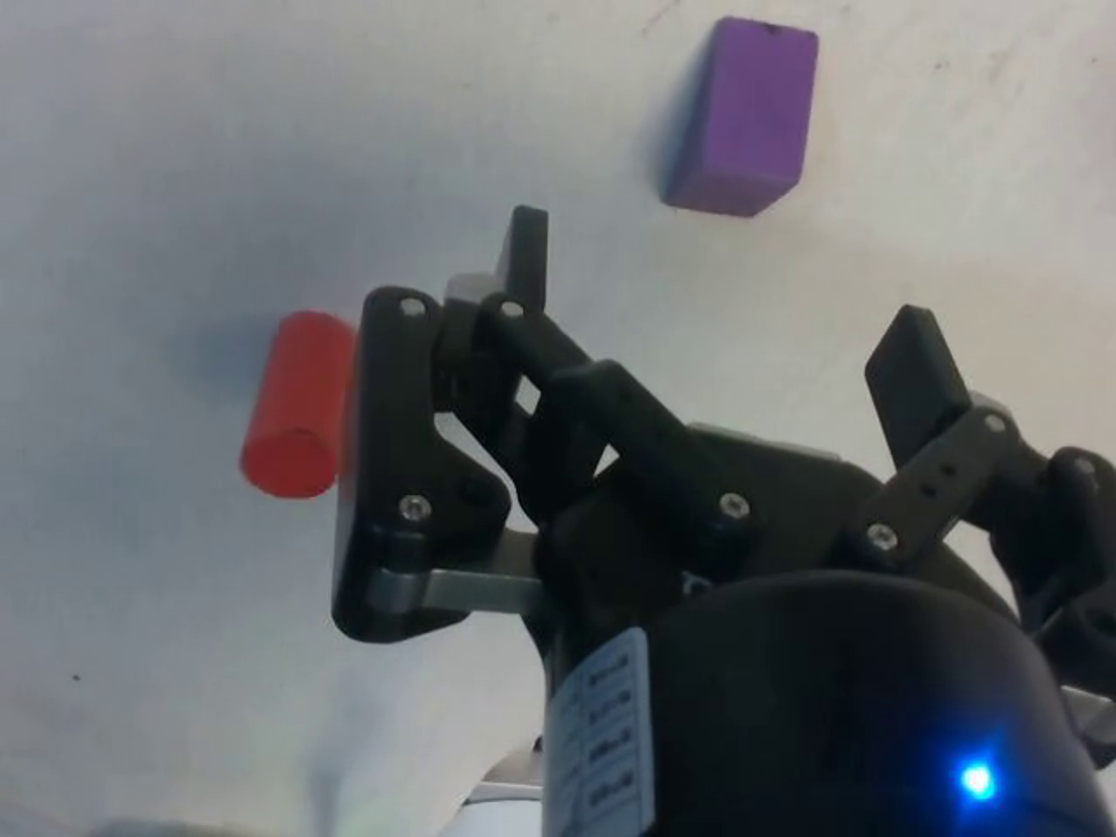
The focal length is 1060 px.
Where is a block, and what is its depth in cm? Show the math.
Pixel: (745, 115)
Opposite edges: (691, 107), (808, 133)
Span in pixels = sqrt((808 - 691)**2 + (133 - 107)**2) = 120 px
True span ~ 3.5 cm
Depth = focal length * true span / span in pixels = 1060 * 3.5 / 120 = 30.9 cm
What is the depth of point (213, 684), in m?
0.489
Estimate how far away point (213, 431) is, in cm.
38.5
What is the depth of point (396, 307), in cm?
18.1
